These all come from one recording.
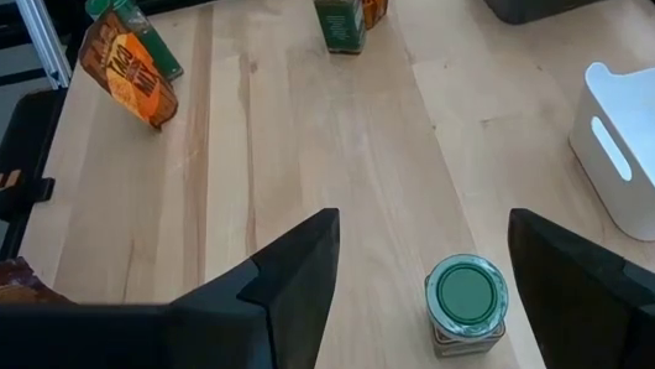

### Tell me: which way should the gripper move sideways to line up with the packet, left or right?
left

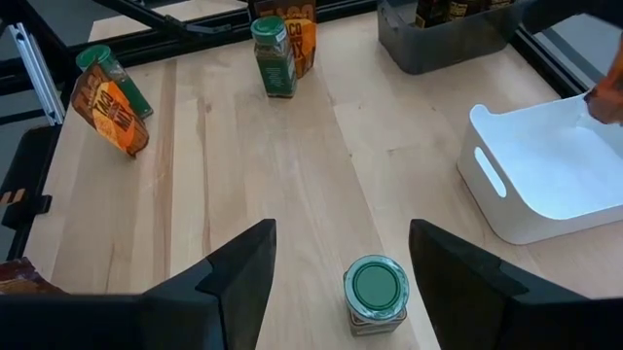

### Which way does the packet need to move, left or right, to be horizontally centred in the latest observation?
right

